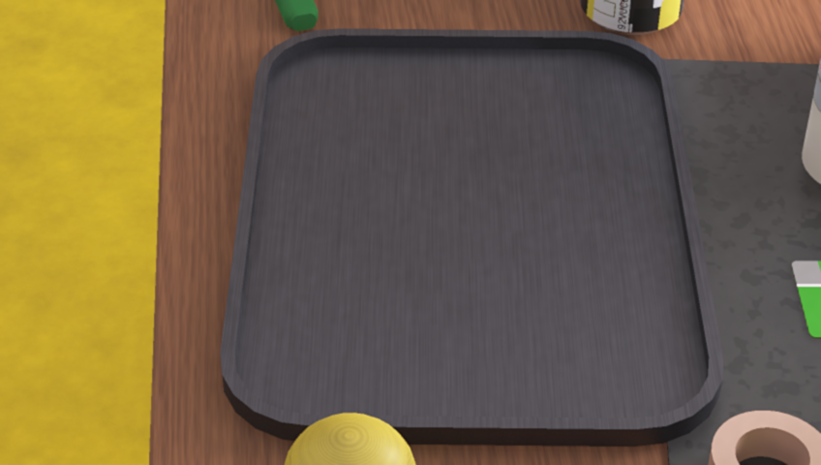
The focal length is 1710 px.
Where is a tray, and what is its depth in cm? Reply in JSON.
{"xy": [470, 242], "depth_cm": 86.0}
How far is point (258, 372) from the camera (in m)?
0.791
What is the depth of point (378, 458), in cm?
69.0
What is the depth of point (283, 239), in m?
0.861
